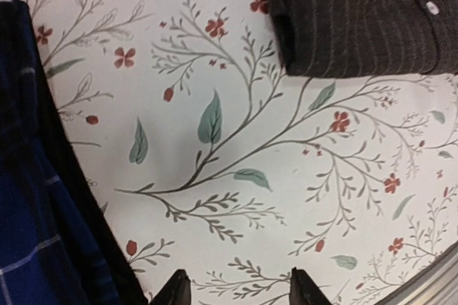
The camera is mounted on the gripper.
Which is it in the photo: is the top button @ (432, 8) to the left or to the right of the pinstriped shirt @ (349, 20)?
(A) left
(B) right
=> (B) right
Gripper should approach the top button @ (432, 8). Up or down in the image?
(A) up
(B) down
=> (A) up
